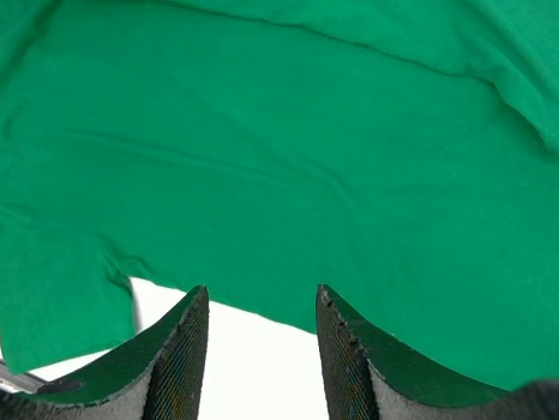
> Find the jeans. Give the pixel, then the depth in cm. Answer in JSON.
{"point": null, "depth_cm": null}
> Locate the green shirt and estimate the distance from the camera (cm). Answer in JSON.
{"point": [294, 136], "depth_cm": 37}
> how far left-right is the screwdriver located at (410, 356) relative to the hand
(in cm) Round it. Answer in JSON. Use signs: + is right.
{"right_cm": null}
